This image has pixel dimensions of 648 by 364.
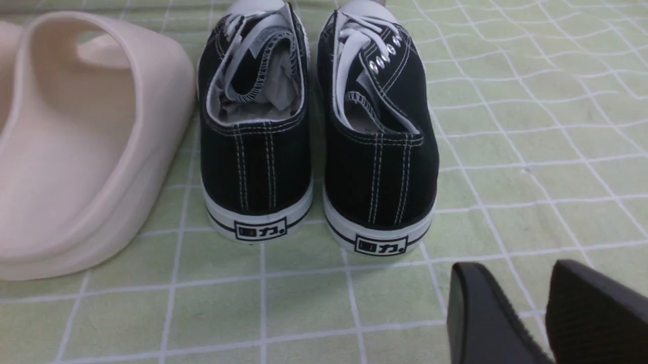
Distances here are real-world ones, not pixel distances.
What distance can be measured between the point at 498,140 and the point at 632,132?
8.4 centimetres

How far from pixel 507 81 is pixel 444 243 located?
0.563 ft

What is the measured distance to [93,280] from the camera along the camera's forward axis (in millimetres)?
274

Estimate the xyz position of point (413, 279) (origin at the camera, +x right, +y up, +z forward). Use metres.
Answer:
(0.056, -0.059, 0.288)

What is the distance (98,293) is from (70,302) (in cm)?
1.6

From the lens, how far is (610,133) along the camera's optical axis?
30.1cm

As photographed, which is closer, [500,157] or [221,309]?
[221,309]

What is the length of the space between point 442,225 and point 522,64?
0.179 m

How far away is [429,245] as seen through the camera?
306mm

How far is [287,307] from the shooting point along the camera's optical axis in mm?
272

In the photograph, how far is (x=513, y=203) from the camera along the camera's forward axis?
0.981 ft

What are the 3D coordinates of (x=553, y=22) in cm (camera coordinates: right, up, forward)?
(20.8, 14.8, 41.7)

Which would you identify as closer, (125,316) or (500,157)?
(125,316)

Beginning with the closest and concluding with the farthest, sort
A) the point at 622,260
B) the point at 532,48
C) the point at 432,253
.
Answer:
the point at 622,260 → the point at 432,253 → the point at 532,48

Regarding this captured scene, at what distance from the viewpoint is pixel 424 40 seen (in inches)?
19.94

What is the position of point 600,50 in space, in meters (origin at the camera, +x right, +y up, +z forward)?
(0.217, 0.107, 0.361)

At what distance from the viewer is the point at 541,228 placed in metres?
0.277

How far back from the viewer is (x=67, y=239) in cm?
24.9

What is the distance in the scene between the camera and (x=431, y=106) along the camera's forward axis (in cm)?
41.7

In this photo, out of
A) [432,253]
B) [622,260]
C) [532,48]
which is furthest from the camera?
[532,48]

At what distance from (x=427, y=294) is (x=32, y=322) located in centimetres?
22.7

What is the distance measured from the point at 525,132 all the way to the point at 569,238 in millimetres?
103
